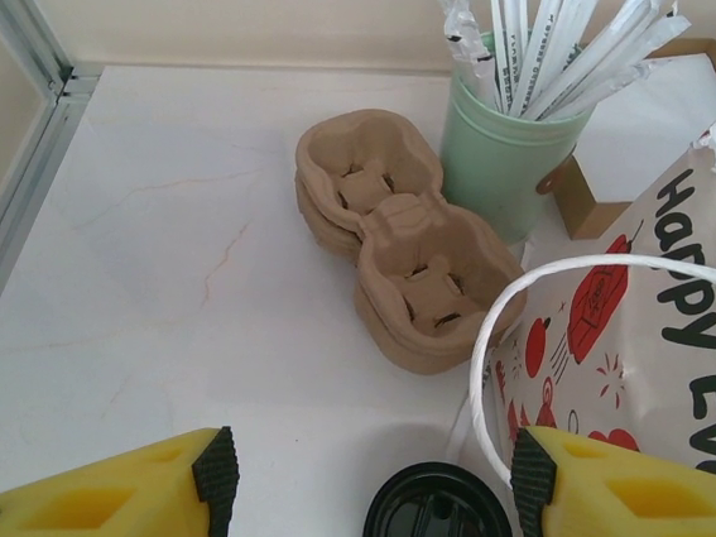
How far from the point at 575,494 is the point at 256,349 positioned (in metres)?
0.36

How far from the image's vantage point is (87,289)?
44.0 centimetres

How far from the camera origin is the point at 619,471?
70 millimetres

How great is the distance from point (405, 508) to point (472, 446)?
0.08 metres

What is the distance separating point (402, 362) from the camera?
354 mm

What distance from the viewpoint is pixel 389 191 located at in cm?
42.3

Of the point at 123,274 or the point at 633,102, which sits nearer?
the point at 123,274

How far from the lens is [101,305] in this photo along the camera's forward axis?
0.43m

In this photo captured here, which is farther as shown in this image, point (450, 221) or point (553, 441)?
point (450, 221)

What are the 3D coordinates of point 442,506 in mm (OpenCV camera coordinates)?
(54, 151, 315)

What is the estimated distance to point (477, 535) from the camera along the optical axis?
0.31 metres

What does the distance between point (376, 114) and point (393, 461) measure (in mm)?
275

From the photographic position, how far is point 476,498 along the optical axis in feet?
1.02

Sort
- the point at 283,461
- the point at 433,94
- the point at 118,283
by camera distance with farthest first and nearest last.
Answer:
1. the point at 433,94
2. the point at 118,283
3. the point at 283,461

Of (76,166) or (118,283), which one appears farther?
(76,166)

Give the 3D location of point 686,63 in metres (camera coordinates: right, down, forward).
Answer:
(0.348, -0.217, 0.516)

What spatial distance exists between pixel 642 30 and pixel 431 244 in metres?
0.20

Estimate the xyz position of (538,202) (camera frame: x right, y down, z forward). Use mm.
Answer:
(151, -55, 413)

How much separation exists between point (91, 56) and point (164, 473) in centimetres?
67.9

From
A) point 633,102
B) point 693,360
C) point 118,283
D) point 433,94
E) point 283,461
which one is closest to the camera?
point 693,360

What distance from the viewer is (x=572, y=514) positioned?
0.07 meters

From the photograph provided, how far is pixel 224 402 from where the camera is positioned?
0.39 metres

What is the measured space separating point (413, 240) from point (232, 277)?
0.17 meters
